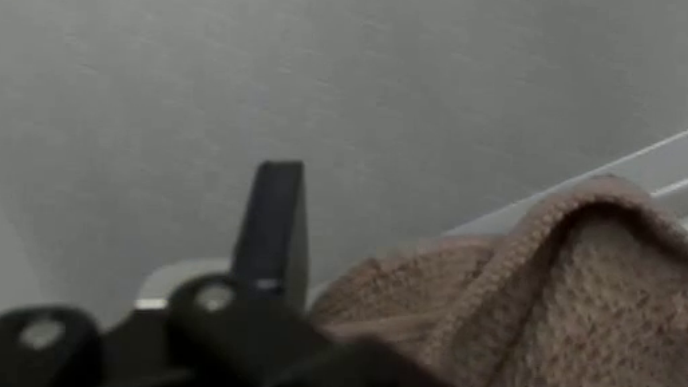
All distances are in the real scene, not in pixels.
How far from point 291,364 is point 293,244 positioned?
37 millimetres

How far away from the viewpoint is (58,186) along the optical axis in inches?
13.24

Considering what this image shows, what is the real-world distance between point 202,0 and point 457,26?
0.273 feet

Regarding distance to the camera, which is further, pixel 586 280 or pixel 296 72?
pixel 296 72

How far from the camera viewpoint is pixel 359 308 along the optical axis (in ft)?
1.012

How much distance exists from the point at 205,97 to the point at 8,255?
0.087 metres

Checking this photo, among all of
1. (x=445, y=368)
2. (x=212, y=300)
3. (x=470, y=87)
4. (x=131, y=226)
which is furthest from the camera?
(x=131, y=226)

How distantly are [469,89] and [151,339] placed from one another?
0.216 metres

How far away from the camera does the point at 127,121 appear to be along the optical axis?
0.328m

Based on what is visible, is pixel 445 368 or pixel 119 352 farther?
pixel 445 368

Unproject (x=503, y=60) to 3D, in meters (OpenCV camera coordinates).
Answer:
(0.052, -0.043, 0.316)

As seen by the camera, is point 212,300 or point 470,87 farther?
point 470,87

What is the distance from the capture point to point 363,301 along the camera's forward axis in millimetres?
310

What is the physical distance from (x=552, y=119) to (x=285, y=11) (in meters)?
0.095

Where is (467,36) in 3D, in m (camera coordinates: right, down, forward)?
(0.040, -0.051, 0.314)

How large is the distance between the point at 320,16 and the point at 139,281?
0.367 feet

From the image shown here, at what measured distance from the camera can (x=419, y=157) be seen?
32.7cm

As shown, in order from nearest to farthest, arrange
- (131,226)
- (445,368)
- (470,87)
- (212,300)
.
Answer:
(212,300)
(445,368)
(470,87)
(131,226)

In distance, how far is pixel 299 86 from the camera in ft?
1.055

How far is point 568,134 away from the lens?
12.68 inches

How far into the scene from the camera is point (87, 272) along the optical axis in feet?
1.133

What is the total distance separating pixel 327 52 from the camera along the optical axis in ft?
1.043

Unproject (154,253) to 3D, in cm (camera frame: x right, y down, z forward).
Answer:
(-6.5, 2.0, 34.2)
